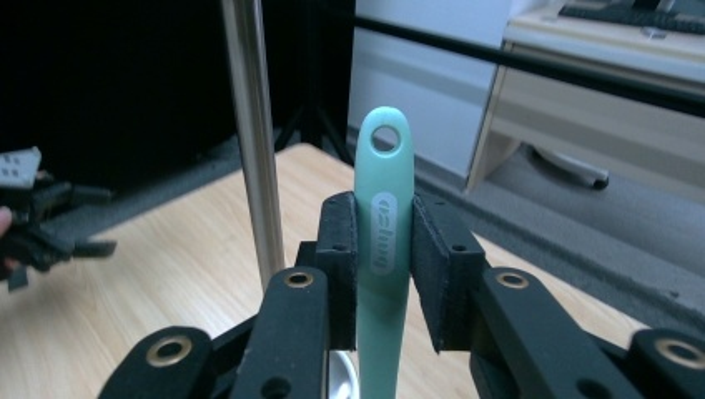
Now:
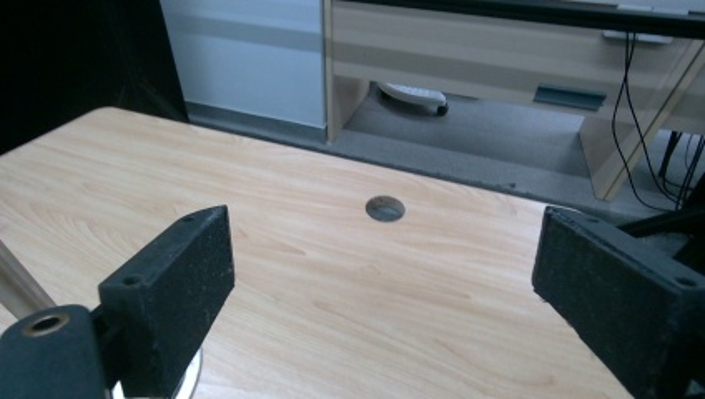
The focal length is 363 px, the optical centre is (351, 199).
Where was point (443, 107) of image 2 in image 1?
[602, 181]
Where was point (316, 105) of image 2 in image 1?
[465, 154]
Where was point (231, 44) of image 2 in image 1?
[400, 83]
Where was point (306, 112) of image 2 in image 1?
[453, 158]
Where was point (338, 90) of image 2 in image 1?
[490, 143]
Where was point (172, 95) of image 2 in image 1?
[338, 118]
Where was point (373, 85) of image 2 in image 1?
[525, 142]
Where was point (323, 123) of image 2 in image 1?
[466, 172]
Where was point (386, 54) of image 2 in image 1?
[553, 120]
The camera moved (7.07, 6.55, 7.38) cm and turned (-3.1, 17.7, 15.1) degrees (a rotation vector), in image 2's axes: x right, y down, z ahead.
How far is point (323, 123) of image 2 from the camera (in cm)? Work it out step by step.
In image 1: (466, 172)
Lens distortion: small
Without the rotation = (466, 172) rotated by (3.1, -17.7, -15.1) degrees = (339, 140)
Disparity in y = 140 - 123 = 17 px
Pixels from centre = 140 - 199 = -59 px
Depth = (focal length * move down - pixels from centre * move ahead) / disparity = (363 * 6.55 - (-59) * 7.38) / 17 = (2377.65 - (-435.42)) / 17 = 2813.07 / 17 = 165.5 cm
